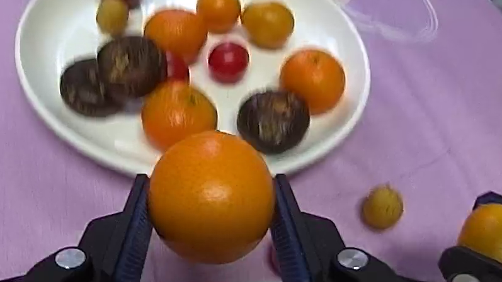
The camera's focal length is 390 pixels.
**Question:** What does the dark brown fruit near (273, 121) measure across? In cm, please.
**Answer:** 4.4 centimeters

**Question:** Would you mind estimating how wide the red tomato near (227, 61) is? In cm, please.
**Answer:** 2.7 centimeters

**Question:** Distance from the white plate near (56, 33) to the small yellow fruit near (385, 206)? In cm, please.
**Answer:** 25.9 centimeters

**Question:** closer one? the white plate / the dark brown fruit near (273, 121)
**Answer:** the dark brown fruit

